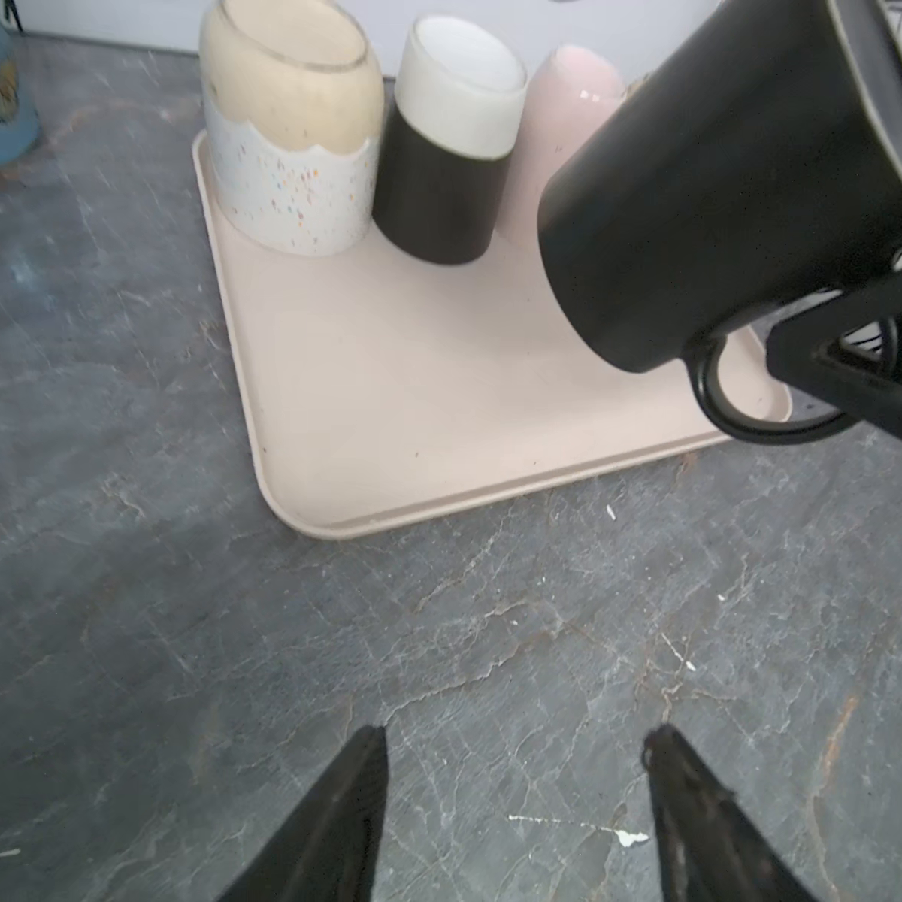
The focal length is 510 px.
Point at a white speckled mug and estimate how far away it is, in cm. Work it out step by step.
Location: (291, 67)
Opposite edges: (207, 127), (381, 127)
Apparent size = 381 - 207 = 174 px
Real size ≈ 8.5 cm
Distance from the camera = focal length * real size / apparent size = 510 * 8.5 / 174 = 24.9 cm
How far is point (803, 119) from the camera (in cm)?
11.7
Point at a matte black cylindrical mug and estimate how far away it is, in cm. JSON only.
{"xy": [752, 189], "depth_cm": 13.1}
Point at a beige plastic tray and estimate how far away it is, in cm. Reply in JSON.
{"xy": [431, 399], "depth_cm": 29.1}
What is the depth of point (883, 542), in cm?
38.1
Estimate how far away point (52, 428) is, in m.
0.22
